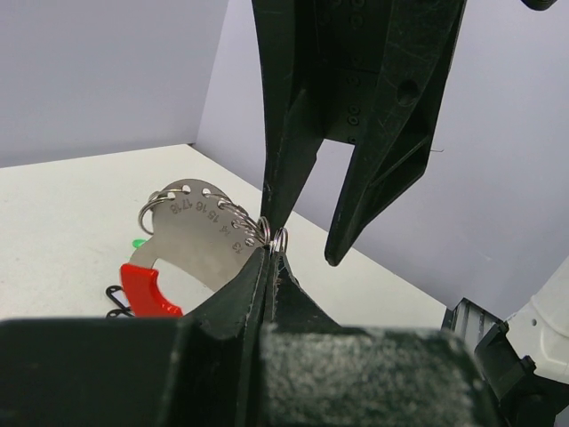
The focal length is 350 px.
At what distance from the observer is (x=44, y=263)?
0.429 meters

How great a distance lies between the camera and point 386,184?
0.181 metres

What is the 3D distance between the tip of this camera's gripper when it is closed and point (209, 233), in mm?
31

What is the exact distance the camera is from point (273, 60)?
0.152 metres

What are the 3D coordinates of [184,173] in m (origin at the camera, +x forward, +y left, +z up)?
(0.757, 0.212, 0.096)

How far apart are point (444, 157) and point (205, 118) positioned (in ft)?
1.895

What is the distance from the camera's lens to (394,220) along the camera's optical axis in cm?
71.5

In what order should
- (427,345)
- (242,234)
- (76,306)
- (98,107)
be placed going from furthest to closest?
1. (98,107)
2. (76,306)
3. (242,234)
4. (427,345)

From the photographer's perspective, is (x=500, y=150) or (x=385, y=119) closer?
(x=385, y=119)

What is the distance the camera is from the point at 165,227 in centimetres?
16.1

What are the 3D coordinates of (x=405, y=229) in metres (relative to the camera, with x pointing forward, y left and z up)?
(0.709, -0.250, -0.025)

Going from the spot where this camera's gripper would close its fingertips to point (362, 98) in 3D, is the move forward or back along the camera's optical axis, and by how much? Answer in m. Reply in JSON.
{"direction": "forward", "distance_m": 0.027}

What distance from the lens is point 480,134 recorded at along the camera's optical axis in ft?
1.963

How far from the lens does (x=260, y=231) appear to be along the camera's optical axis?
0.156 m

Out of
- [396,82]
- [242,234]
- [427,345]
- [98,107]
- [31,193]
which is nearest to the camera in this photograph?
[427,345]

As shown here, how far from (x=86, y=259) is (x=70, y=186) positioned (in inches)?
7.38

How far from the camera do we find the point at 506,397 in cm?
34.9

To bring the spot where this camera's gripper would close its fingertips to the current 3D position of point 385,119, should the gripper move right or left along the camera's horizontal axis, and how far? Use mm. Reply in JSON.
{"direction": "right", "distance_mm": 45}

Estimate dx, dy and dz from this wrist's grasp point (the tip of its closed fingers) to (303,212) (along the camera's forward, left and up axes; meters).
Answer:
(0.664, -0.054, 0.029)

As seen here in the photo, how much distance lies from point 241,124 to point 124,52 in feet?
0.959

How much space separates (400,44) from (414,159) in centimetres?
7.2

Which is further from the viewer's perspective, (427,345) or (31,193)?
(31,193)

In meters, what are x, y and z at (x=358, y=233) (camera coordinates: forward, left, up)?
(0.171, -0.037, -0.008)

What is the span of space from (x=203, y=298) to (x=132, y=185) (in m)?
0.297

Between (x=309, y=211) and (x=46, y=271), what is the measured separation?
52.5cm

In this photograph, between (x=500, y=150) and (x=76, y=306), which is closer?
(x=76, y=306)

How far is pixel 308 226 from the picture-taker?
0.737m
